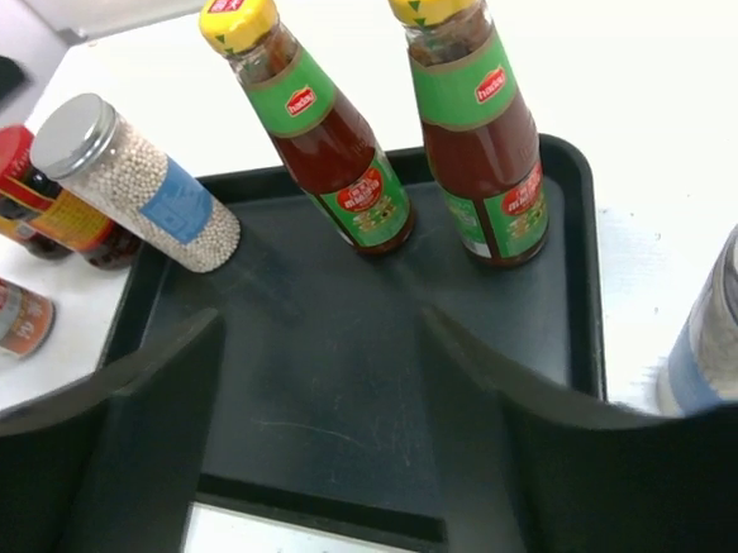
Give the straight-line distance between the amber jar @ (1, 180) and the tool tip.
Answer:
Looks like 0.303 m.
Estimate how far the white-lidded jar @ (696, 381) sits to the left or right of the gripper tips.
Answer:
0.131 m right to line up with the white-lidded jar @ (696, 381).
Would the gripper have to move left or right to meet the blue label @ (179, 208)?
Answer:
It's left for the blue label @ (179, 208).
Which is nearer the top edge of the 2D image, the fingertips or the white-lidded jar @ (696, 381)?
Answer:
The fingertips are nearer the top of the 2D image than the white-lidded jar @ (696, 381).
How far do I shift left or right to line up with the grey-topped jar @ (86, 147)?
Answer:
About 0.138 m left.
